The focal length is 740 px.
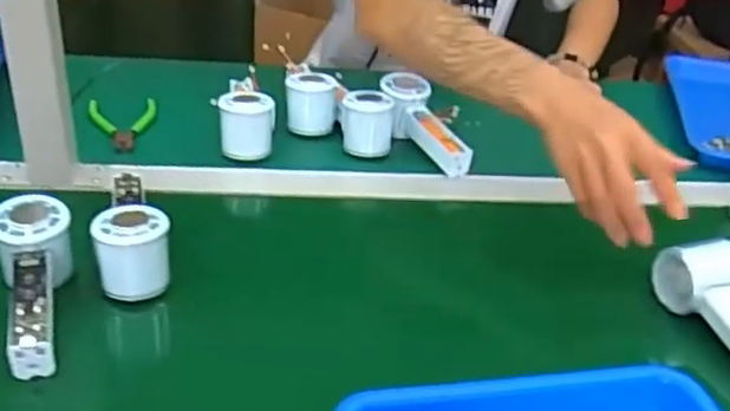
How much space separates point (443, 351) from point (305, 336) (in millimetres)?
162

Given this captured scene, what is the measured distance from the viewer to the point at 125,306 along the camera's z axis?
24.06 inches

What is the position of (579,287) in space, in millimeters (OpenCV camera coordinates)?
(230, 88, 798)

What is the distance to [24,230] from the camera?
0.572m

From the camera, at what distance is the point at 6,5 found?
0.627 meters

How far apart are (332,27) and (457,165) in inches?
20.16

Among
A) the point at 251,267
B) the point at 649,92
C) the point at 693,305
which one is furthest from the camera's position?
the point at 649,92

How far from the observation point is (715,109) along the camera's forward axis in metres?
1.024

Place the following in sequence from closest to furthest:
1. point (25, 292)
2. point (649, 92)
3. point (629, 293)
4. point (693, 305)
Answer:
point (25, 292)
point (693, 305)
point (629, 293)
point (649, 92)

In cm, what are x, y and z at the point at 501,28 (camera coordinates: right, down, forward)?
(22.0, -28.5, 119.9)

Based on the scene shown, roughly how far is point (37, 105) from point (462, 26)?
410 mm

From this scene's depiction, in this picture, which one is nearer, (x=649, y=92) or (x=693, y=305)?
(x=693, y=305)

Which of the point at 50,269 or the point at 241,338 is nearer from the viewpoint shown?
the point at 50,269

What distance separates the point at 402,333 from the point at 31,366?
1.469 ft

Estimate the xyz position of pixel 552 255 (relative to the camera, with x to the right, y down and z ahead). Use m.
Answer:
(0.205, 0.055, 0.814)

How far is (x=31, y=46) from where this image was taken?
649mm

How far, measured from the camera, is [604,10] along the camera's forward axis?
3.795ft

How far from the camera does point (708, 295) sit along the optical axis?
0.606 meters

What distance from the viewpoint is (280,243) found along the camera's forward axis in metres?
0.862

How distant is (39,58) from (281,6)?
6.370 ft

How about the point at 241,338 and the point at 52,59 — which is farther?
the point at 241,338

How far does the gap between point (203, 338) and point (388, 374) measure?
0.217m

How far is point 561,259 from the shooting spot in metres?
0.810
